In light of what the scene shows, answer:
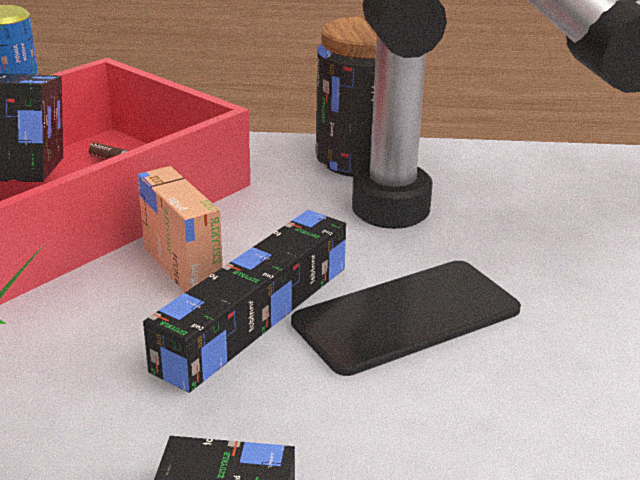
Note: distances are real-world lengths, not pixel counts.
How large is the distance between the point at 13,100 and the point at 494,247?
0.395m

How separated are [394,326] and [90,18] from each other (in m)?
3.105

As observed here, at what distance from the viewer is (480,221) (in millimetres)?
776

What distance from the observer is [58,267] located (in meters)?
0.686

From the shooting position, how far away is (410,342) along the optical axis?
611 millimetres

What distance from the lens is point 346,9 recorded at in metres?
3.604

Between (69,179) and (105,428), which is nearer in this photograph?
(105,428)

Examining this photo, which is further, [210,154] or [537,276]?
[210,154]

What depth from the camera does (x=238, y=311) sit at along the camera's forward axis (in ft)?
1.945

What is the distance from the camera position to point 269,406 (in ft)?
1.853

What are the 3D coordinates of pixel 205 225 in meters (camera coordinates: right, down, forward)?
(-0.082, -0.010, 0.644)

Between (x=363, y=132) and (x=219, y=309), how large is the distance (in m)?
0.294

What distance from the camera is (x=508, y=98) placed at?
2794 mm

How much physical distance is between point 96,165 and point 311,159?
0.251 m

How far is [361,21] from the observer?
83.0cm

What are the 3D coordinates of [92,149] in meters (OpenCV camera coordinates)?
(-0.218, -0.087, 0.857)

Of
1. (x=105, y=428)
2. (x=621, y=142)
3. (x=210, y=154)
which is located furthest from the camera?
(x=621, y=142)
